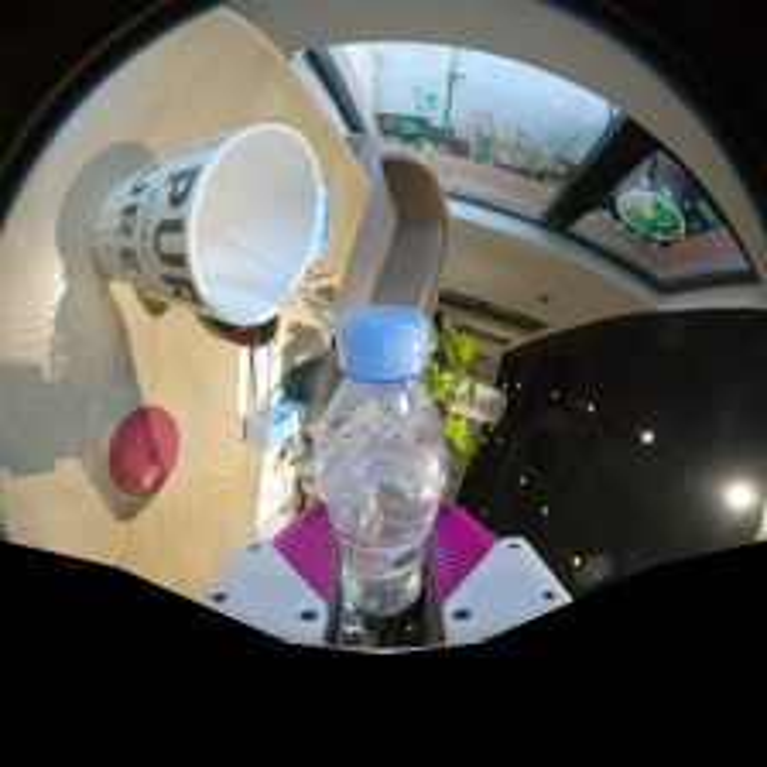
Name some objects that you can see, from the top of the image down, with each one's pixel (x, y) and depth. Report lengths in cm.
beige chair: [398, 255]; 139.7 cm
blue and white box: [268, 429]; 36.5 cm
red round coaster: [142, 457]; 19.0 cm

